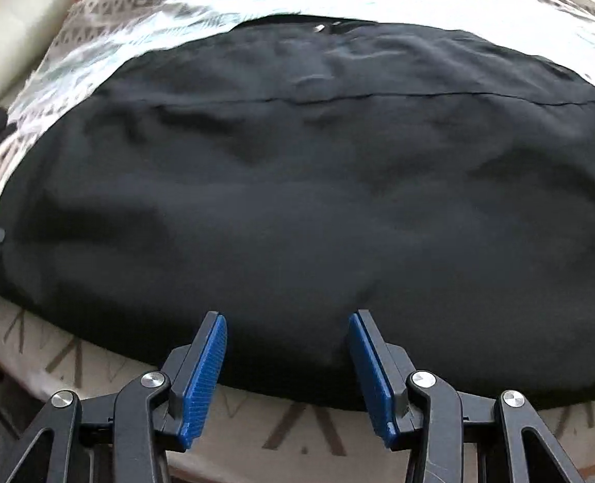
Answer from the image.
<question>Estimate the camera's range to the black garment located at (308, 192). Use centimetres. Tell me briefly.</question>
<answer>Approximately 18.6 cm.</answer>
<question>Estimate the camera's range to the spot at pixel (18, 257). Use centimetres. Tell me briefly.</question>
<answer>Approximately 19.3 cm.</answer>
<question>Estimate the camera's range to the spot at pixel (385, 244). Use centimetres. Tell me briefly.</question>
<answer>Approximately 15.8 cm.</answer>
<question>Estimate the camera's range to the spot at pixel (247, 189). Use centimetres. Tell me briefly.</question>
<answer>Approximately 19.3 cm.</answer>
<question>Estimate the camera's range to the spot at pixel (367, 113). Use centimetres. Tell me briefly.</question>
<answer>Approximately 21.0 cm.</answer>
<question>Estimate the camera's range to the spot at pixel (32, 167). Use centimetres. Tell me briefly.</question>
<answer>Approximately 23.1 cm.</answer>
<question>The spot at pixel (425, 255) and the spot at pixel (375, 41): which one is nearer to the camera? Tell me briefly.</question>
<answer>The spot at pixel (425, 255) is closest.</answer>
